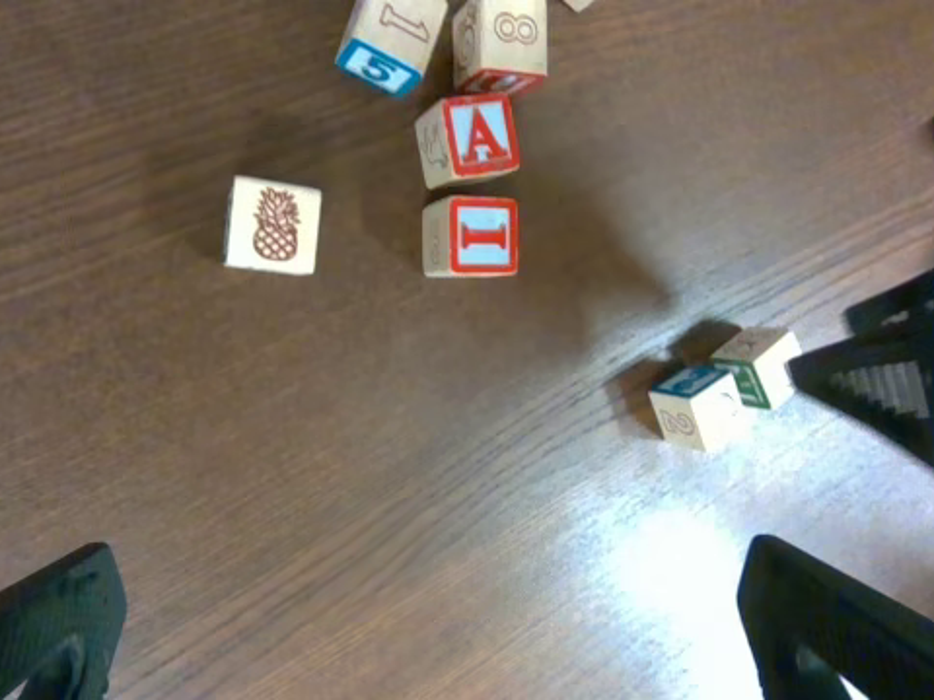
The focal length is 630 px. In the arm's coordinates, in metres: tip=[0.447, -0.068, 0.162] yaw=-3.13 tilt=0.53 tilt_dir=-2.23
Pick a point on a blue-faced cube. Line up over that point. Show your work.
Blue-faced cube: at (695, 399)
Spot straight below the gripper: (287, 414)
Offset right in the picture ≈ 0.184 m
Offset up in the picture ≈ 0.003 m
Picture right, in the arm's axes = (cos(yaw), sin(yaw)) = (cos(-3.13), sin(-3.13)) = (-1.000, -0.012)
Picture up, in the arm's axes = (-sin(yaw), cos(yaw)) = (0.012, -1.000)
Move = offset right * picture right + offset up * picture up = 0.184 * (-1.000, -0.012) + 0.003 * (0.012, -1.000) = (-0.184, -0.005) m
Target = tip + move = (0.447, -0.068) + (-0.184, -0.005) = (0.263, -0.073) m
Length of the move = sqrt((-0.184)^2 + (-0.005)^2) = 0.184 m
Lined up before the move (within 0.02 m)? 0.184 >= 0.02, so no
